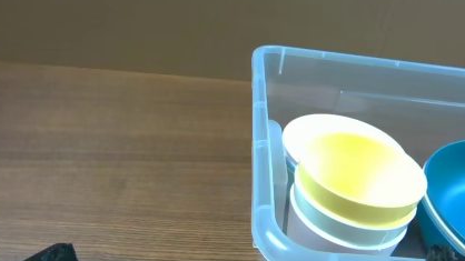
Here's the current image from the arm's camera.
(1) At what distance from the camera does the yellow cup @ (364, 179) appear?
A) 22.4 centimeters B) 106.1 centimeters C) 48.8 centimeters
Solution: A
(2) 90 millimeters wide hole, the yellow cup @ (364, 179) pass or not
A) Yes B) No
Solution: A
